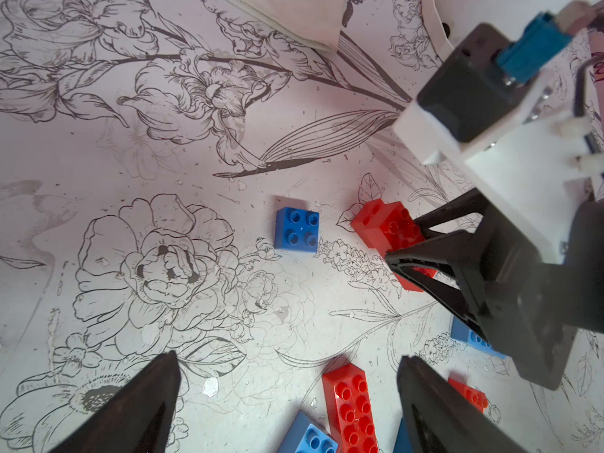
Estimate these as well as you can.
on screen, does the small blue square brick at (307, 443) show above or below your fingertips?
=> The small blue square brick at (307, 443) appears below the fingertips in the 2D image.
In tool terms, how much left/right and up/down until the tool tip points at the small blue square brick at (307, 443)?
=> Adjust 12 millimeters to the right and 138 millimeters down.
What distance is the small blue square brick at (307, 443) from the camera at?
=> The camera is 196 millimeters from the small blue square brick at (307, 443).
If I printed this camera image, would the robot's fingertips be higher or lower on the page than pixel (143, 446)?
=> In the camera image, the robot's fingertips appear higher than pixel (143, 446).
